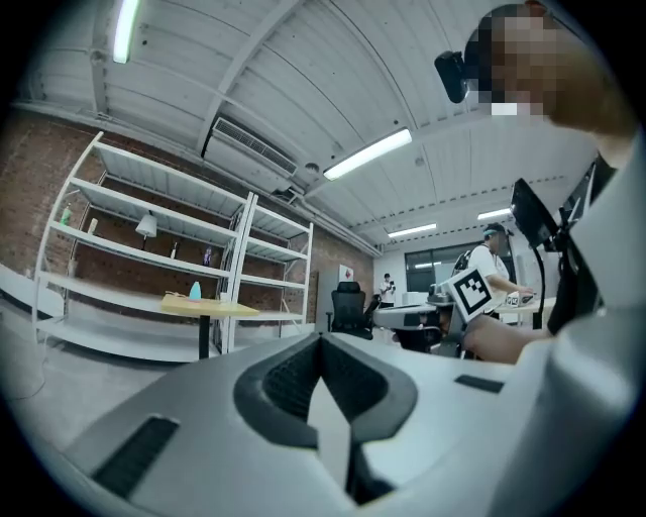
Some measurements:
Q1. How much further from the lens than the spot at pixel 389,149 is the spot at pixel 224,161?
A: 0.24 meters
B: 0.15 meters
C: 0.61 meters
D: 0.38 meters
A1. A

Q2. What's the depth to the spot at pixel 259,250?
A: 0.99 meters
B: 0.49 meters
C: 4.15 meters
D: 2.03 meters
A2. D

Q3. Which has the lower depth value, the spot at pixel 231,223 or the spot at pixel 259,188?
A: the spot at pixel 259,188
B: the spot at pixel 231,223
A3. B

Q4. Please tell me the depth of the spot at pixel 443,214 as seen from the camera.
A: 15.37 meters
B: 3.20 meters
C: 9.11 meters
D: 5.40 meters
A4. B

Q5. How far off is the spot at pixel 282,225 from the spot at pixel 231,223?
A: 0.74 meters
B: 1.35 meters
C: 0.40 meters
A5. A

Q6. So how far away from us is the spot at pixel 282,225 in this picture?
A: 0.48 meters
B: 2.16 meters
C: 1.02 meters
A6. B

